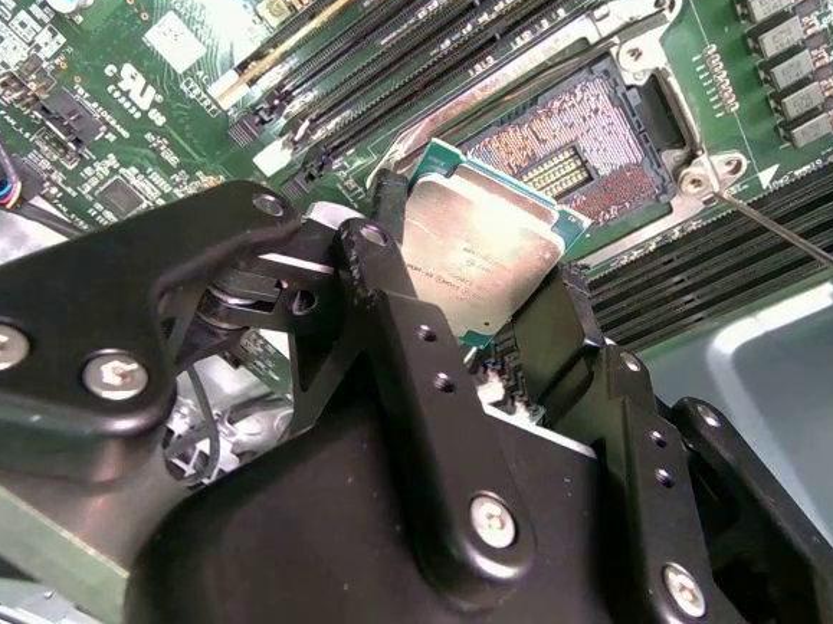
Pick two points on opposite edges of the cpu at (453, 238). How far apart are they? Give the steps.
Physical span ≈ 4.0 cm
Edges: (406, 211), (537, 286)
Span in the image = √((537 - 406)² + (286 - 211)²) = 151 px
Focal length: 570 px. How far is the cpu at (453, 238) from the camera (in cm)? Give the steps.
Depth = focal length · physical span / span in the image = 570 · 4.0 / 151 = 15.1 cm
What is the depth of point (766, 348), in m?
0.203
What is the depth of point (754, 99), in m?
0.164
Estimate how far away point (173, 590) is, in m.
0.050
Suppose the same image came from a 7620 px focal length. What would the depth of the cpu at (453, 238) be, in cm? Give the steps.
Depth = focal length · physical span / span in the image = 7620 · 4.0 / 151 = 201.9 cm
